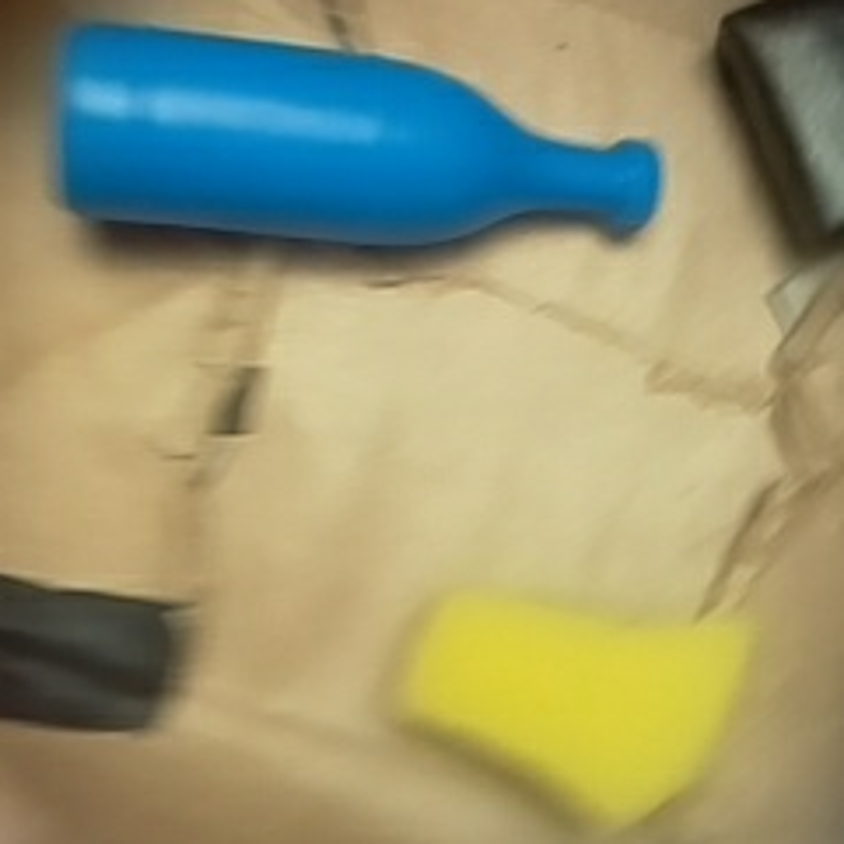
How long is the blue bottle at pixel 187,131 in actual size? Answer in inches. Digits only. 4.3
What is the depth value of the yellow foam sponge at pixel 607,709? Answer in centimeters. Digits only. 19.8
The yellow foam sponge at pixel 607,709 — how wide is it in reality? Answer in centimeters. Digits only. 3.2
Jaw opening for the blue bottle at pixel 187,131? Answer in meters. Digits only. 0.032
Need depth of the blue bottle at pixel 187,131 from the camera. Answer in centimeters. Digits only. 18.9
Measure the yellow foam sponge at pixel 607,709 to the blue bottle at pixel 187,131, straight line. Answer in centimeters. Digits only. 12.0
